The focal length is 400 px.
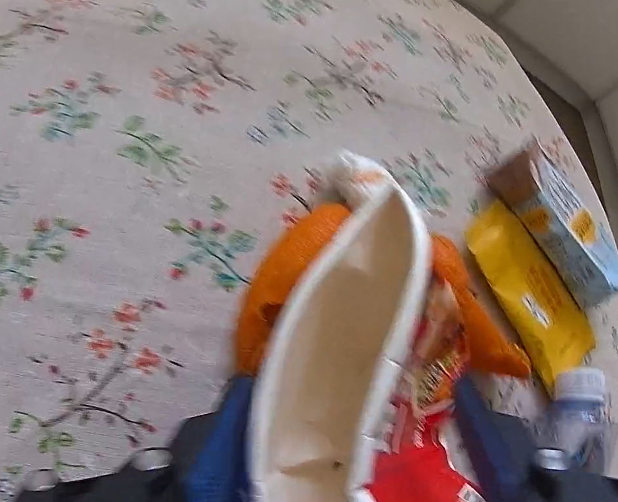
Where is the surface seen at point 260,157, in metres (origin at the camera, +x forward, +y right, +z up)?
(0.196, -0.025, 0.046)

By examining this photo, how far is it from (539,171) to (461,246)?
7.7 centimetres

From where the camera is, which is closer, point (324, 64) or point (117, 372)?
point (117, 372)

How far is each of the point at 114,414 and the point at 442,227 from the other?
0.191 metres

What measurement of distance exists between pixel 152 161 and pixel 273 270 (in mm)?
80

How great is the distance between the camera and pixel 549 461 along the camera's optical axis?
0.211 feet

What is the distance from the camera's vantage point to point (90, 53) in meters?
0.182

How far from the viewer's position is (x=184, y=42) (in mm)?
202

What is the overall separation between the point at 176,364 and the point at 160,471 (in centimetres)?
8.2

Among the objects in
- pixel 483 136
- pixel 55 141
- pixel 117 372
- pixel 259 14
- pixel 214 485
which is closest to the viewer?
pixel 214 485

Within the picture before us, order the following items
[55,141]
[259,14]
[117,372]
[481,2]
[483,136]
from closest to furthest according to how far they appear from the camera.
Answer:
[117,372] < [55,141] < [259,14] < [483,136] < [481,2]

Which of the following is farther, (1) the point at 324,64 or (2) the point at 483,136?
(2) the point at 483,136

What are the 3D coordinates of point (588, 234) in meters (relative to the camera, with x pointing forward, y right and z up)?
(0.228, 0.190, 0.015)

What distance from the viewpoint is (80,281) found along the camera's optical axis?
14.5cm

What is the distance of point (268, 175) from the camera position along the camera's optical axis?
194mm

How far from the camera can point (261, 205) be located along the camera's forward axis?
18.7 cm

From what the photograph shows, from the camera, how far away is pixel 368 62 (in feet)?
0.800

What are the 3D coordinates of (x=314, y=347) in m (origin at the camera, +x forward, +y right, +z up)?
(0.099, 0.001, -0.024)

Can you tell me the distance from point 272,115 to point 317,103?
2.9 centimetres

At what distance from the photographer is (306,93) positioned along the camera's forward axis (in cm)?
21.9

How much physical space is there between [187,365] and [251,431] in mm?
69

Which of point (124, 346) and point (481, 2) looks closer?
point (124, 346)

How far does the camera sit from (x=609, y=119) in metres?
0.820
